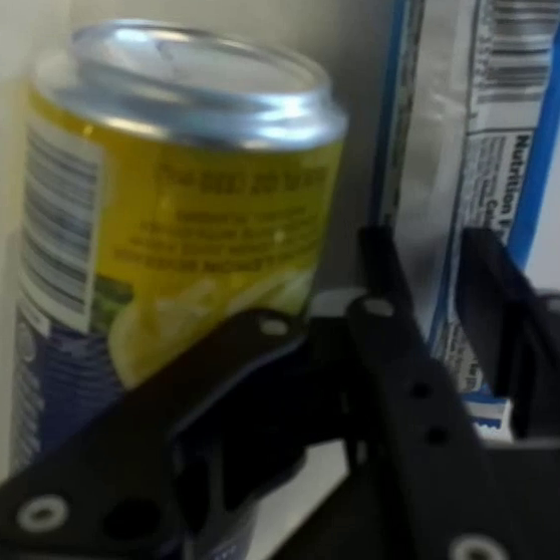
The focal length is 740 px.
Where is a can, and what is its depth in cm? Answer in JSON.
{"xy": [189, 124], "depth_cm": 12.1}
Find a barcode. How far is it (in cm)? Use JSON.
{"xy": [64, 165], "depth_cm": 12.6}
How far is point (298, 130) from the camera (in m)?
0.129
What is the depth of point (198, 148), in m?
0.121
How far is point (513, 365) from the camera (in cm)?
13.4
